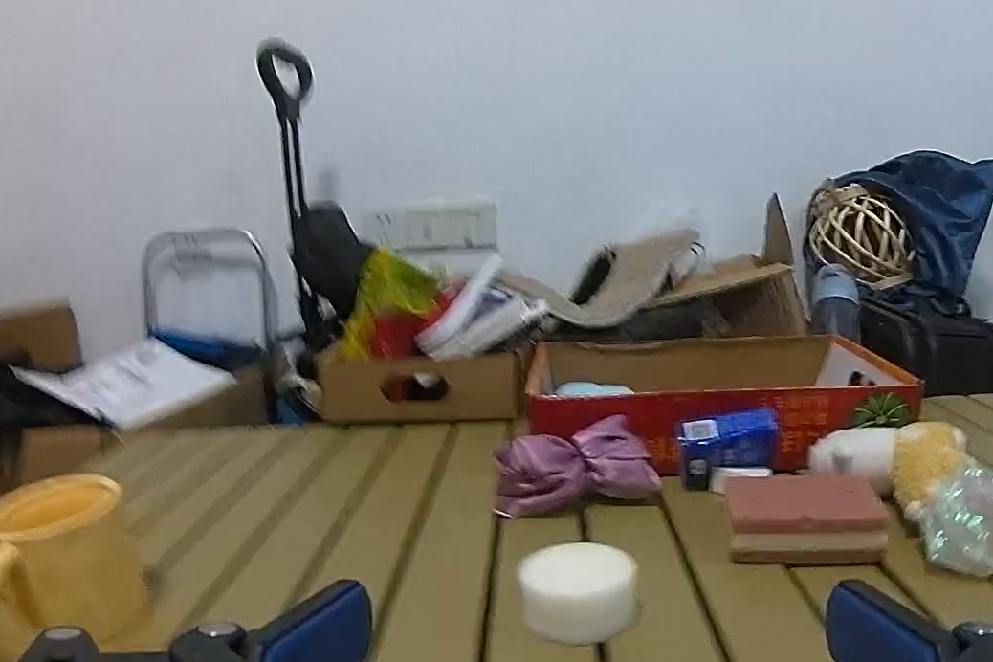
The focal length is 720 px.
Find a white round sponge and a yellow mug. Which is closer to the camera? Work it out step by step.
White round sponge: pixel (579, 591), depth: about 34.3 cm
Yellow mug: pixel (55, 562), depth: about 29.8 cm
Depths: 29.8 < 34.3
Closer: yellow mug
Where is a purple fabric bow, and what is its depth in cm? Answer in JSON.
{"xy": [572, 467], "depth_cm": 49.9}
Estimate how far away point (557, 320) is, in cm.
84.5
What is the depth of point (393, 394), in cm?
73.4
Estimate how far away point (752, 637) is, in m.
0.346
